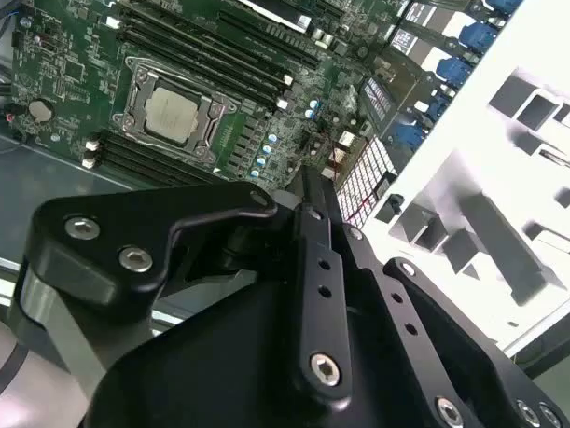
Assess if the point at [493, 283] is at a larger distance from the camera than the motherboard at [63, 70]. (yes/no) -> yes
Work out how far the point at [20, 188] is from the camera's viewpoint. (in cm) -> 31.3 cm
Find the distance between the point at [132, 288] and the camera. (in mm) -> 68 mm
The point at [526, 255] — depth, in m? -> 0.305 m
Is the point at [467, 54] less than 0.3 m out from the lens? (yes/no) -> yes
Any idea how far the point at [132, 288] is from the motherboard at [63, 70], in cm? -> 33.6 cm
